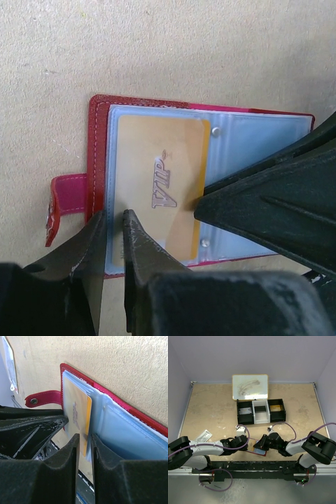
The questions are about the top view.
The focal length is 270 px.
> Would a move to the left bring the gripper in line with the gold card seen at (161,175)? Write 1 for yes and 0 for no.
0
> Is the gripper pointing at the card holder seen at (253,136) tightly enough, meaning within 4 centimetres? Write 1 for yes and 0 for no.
0
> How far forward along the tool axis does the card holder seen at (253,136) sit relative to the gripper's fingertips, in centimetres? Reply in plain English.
The gripper's remaining advance to be level with the card holder seen at (253,136) is 5.0 centimetres.
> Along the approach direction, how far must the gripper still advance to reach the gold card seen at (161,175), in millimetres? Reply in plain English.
To be level with the gold card seen at (161,175), the gripper must still advance 20 millimetres.
